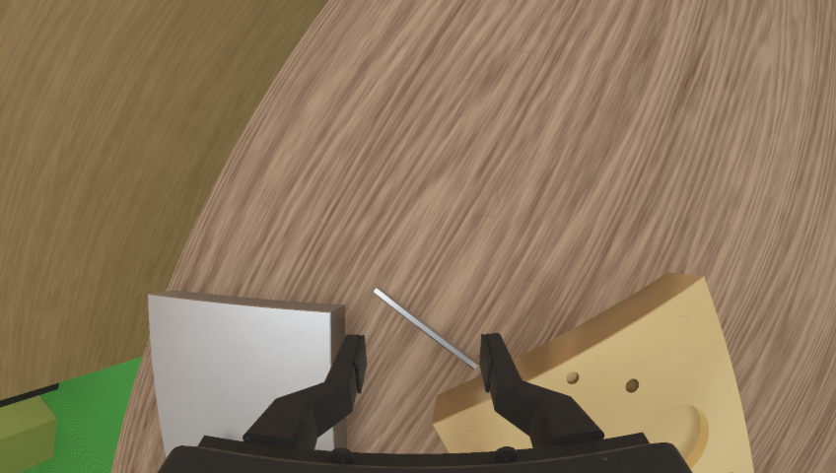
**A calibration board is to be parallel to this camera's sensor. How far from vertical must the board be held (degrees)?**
84°

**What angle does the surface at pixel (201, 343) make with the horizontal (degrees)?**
0°

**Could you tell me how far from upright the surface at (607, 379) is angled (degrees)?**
90°

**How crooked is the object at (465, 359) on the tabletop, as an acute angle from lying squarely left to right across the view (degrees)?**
37°

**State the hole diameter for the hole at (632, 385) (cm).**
0.6 cm

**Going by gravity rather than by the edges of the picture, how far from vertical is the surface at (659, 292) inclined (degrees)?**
0°

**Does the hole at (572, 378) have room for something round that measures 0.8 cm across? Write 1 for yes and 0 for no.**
0

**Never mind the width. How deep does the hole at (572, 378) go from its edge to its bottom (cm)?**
0.4 cm

